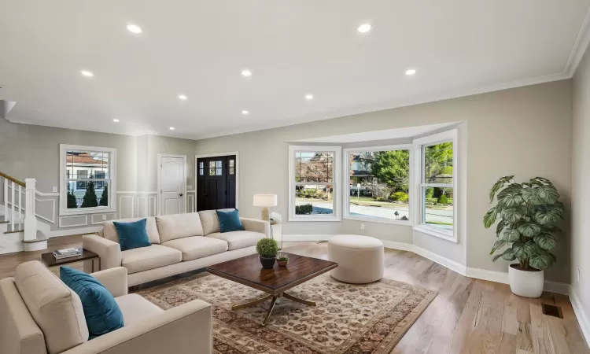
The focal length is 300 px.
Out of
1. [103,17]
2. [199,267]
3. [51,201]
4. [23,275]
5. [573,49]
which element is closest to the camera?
[23,275]

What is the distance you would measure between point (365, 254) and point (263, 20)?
281 centimetres

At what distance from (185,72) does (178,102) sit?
1.43m

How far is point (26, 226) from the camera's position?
17.9ft

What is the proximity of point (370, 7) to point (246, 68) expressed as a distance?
1590 millimetres

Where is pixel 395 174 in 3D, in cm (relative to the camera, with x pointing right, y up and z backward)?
(196, 5, -583)

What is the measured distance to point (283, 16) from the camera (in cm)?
228

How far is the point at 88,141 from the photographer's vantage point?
7.11m

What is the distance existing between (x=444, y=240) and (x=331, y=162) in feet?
8.97

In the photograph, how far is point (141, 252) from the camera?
3527 millimetres

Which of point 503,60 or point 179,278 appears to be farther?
point 179,278

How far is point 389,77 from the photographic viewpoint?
141 inches

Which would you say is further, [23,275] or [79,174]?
[79,174]

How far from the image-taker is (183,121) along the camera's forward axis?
6.24m

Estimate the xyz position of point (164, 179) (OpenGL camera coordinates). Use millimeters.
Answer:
(-3408, -72, -7805)

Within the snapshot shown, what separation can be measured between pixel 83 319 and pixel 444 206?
478cm

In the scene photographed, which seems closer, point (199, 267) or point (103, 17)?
point (103, 17)

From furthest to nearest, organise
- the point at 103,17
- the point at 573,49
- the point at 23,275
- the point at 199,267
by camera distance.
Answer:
the point at 199,267
the point at 573,49
the point at 103,17
the point at 23,275

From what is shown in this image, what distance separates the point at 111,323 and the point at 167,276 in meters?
2.16

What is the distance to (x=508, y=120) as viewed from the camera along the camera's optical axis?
12.3 ft

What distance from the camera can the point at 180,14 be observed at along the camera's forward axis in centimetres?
225

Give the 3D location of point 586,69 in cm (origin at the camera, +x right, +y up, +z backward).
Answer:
(263, 97, -270)

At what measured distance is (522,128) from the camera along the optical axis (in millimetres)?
3666
